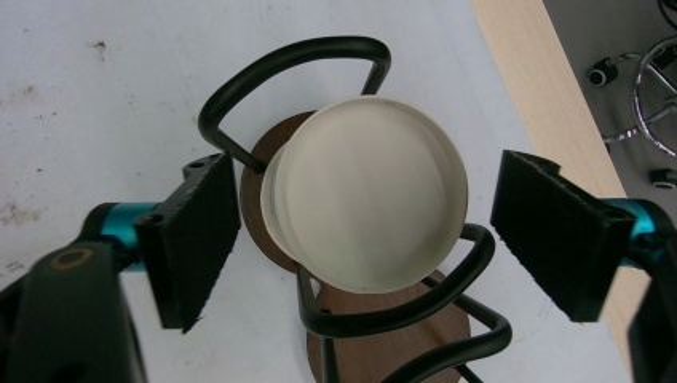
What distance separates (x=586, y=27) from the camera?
1.00 metres

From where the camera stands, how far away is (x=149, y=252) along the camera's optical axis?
70 mm

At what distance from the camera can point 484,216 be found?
0.24m

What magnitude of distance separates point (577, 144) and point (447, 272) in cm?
15.4

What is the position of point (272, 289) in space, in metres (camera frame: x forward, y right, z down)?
(0.224, -0.043, 0.064)

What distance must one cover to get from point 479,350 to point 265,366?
6.29 inches

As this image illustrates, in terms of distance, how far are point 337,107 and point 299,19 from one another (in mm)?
170

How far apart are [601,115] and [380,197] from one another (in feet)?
3.79

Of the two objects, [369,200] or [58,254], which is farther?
[369,200]

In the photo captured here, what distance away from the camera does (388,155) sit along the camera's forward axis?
0.316 ft

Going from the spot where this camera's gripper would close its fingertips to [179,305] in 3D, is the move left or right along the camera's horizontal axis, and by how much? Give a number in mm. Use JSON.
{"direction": "left", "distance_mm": 43}

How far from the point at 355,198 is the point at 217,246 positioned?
4.0 centimetres

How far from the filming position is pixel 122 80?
0.719 ft

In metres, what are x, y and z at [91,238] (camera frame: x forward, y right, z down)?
(0.078, -0.056, 0.011)

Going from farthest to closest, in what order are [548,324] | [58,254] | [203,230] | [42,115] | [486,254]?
1. [548,324]
2. [42,115]
3. [486,254]
4. [203,230]
5. [58,254]

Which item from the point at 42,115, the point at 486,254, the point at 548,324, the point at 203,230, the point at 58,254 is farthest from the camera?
the point at 548,324

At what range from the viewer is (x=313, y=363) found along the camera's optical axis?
216 millimetres

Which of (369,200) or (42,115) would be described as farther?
(42,115)

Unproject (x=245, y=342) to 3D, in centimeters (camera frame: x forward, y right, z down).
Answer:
(22.1, -6.0, 9.7)

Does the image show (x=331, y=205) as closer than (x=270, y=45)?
Yes

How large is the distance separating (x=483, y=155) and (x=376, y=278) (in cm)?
18.3

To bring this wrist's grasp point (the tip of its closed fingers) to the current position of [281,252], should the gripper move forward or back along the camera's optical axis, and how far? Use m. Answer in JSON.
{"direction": "forward", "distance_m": 0.104}

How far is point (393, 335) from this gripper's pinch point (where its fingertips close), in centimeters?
14.1

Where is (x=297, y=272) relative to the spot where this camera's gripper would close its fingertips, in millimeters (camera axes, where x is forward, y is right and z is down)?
(83, -32, 39)

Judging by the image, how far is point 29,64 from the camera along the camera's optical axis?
0.21 metres

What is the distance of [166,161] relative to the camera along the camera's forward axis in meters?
0.22

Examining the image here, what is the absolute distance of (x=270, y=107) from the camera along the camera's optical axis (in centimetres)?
22.9
